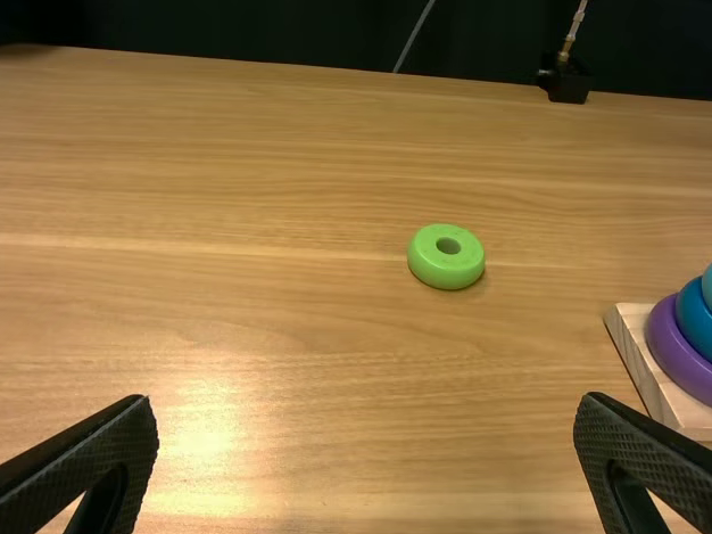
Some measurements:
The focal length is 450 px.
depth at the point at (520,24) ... 56.6 cm.
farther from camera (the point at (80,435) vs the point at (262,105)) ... The point at (262,105).
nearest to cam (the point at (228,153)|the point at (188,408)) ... The point at (188,408).
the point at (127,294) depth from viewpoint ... 27.1 cm.
